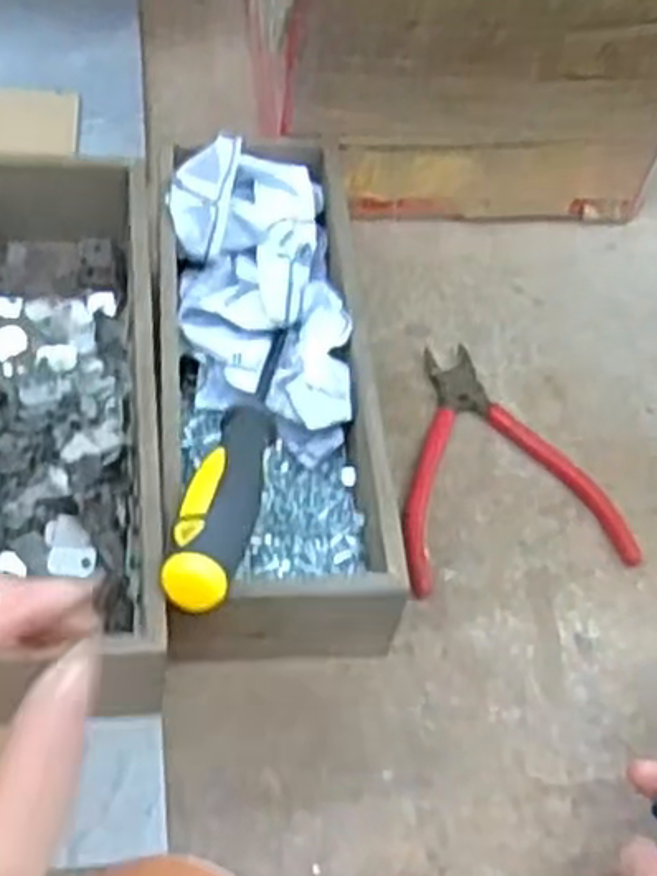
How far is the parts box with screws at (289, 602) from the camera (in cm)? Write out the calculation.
Edges: (265, 142), (292, 658)
Actual span across the view ~ 24.9 cm
Span in pixels = sqrt((292 - 265)**2 + (658 - 142)**2) = 517 px
Focal length ~ 1110 px
Depth = focal length * actual span / span in pixels = 1110 * 24.9 / 517 = 53.5 cm
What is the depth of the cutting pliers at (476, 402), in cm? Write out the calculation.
Edges: (427, 348), (427, 598)
Actual span across the view ~ 12.7 cm
Span in pixels = 598 - 348 = 250 px
Depth = focal length * actual span / span in pixels = 1110 * 12.7 / 250 = 56.4 cm
